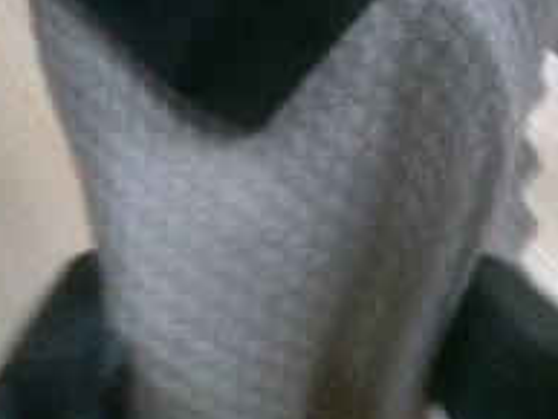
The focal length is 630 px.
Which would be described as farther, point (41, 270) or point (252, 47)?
point (41, 270)

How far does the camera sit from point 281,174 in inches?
3.19

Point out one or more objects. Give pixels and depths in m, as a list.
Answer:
- hanging cloth [307,249]: 0.080 m

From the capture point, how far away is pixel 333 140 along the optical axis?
0.266ft

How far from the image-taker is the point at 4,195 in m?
0.261

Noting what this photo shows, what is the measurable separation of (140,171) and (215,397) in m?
0.030

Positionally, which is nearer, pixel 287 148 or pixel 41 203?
pixel 287 148

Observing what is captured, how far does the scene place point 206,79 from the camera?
64 millimetres

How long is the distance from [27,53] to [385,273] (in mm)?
325

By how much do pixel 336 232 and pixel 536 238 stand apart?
0.274 m

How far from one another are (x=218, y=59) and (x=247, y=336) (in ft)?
0.102

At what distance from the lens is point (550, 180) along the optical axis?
375 mm

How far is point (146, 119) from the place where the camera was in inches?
3.04

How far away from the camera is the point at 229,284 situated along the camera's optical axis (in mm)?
78

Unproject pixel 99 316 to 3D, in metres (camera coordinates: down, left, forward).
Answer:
(0.013, 0.023, 0.077)

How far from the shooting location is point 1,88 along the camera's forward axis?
0.317 metres

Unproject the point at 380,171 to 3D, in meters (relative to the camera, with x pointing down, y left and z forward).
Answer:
(-0.005, -0.013, 0.084)

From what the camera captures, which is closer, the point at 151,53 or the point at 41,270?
the point at 151,53
